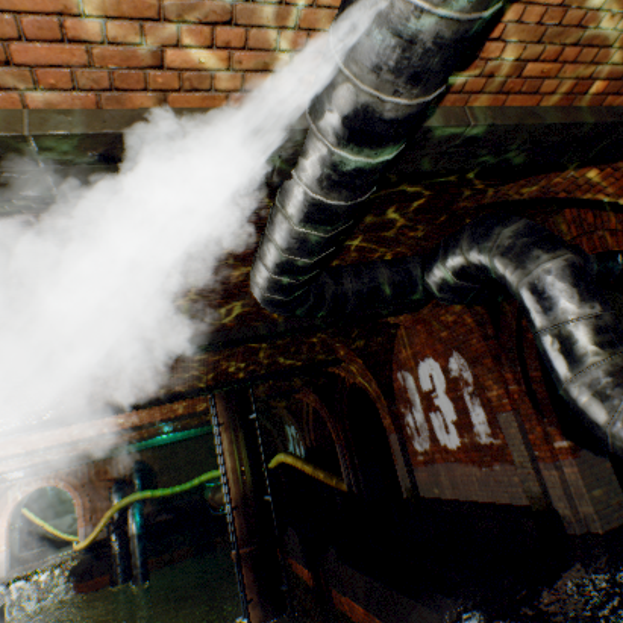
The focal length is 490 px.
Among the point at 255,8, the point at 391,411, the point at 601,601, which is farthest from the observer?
the point at 391,411

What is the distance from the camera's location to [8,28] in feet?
6.47

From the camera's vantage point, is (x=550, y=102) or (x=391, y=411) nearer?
(x=550, y=102)

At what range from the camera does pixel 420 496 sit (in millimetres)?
12456

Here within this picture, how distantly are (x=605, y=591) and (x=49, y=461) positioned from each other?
62.5 ft

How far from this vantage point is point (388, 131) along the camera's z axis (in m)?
2.39

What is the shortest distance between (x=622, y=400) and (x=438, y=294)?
231cm

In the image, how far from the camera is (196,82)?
2390 millimetres

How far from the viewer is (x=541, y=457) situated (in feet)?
25.5

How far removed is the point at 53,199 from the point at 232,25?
1843 millimetres

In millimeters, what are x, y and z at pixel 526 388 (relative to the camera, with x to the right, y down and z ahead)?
(3515, 1211, 7813)

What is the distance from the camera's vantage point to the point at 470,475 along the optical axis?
1010 cm

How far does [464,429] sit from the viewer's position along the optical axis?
9995 mm

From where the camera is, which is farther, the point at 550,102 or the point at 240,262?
the point at 240,262

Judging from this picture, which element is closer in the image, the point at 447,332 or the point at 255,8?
the point at 255,8

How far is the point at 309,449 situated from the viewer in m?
21.9

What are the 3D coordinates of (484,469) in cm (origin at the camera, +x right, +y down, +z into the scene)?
(338, 298, 959)

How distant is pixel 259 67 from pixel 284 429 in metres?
25.5

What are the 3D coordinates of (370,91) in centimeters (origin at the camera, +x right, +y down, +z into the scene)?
(28, -103, 214)

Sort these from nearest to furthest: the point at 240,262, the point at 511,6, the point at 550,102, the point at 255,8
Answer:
the point at 255,8, the point at 511,6, the point at 550,102, the point at 240,262

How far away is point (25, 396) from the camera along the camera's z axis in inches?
385

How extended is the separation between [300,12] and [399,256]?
15.9 ft

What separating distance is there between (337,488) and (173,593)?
11193mm
